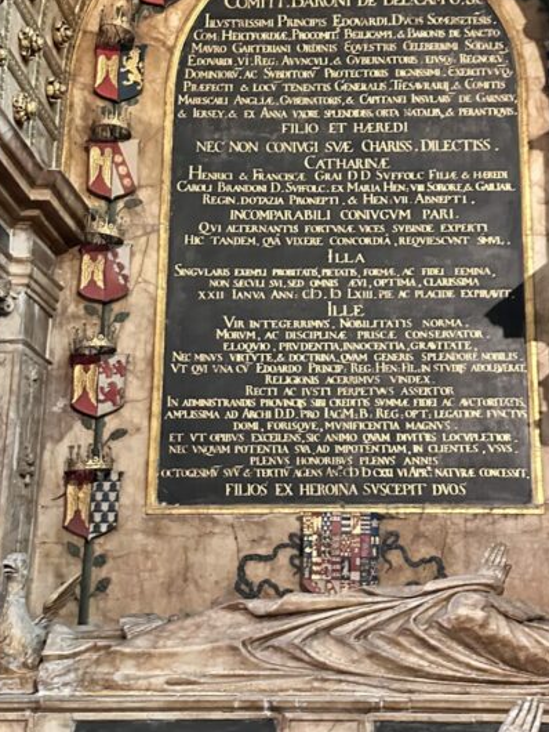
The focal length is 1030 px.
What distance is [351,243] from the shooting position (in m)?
8.50

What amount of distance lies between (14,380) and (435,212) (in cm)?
361

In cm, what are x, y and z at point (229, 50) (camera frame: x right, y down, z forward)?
(-38, -273, 911)

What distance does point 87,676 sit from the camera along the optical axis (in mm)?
5940

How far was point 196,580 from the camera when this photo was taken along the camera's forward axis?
791 centimetres

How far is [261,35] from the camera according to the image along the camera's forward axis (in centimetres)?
912

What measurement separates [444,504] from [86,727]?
3.28 m

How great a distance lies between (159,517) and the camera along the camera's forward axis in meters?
8.06

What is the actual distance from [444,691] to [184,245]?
4441 millimetres

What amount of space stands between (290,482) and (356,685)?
246 centimetres

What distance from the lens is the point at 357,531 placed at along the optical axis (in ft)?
25.7

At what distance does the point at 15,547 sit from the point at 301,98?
172 inches

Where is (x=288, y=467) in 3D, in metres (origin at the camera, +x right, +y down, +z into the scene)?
(0.12, 0.80, 8.06)

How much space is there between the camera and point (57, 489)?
26.9 feet

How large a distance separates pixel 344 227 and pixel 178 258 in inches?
55.0

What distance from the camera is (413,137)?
8.72 meters

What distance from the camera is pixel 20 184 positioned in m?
7.67

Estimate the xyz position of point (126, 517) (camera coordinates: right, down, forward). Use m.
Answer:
(-1.15, 1.18, 8.09)
